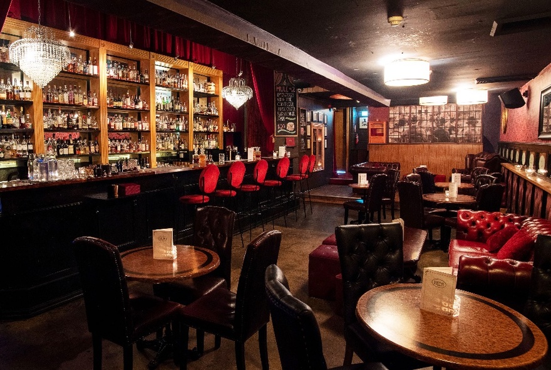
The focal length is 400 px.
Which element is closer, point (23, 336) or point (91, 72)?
point (23, 336)

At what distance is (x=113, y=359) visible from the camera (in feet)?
9.46

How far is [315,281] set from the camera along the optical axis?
13.0 ft

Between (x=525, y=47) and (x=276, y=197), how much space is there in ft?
15.8

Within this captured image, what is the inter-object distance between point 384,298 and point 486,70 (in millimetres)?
6442

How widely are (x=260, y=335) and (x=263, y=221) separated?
4840 mm

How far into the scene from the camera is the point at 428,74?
16.5 feet

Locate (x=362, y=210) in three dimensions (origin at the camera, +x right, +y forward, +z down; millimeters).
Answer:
(1417, 6484, 411)

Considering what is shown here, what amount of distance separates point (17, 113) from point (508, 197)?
859 cm

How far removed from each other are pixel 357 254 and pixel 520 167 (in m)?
5.96

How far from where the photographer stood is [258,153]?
764 centimetres

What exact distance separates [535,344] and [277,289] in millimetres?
1140

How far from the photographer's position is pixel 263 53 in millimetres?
4445

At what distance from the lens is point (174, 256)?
2900 millimetres

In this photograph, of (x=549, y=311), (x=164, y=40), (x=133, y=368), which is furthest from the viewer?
(x=164, y=40)

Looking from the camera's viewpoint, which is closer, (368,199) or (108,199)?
(108,199)

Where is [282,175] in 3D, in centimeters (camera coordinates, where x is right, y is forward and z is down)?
(13, 746, -18)

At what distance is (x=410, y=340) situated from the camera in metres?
1.71

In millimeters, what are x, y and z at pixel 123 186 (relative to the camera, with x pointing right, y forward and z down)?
(-1680, 4422, 17)

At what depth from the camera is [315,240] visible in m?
6.23

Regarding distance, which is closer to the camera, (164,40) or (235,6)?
(235,6)

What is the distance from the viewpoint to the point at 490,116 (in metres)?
12.2

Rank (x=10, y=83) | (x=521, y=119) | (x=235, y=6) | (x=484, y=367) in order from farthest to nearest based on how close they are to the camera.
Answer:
(x=521, y=119)
(x=10, y=83)
(x=235, y=6)
(x=484, y=367)
